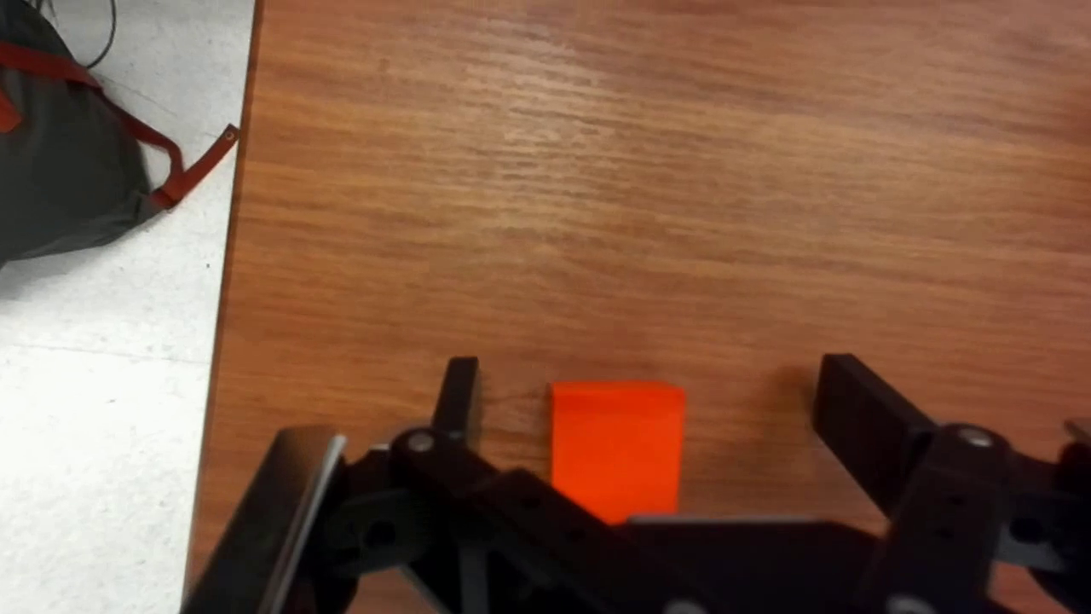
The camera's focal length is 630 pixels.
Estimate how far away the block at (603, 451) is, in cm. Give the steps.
Real span ≈ 3.3 cm
Edge pixels: (550, 451), (682, 451)
Apparent span = 682 - 550 = 132 px
Depth = focal length * real span / apparent span = 630 * 3.3 / 132 = 15.8 cm
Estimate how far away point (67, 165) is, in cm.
75.8
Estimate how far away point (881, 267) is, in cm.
17.8
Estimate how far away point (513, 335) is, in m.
0.175
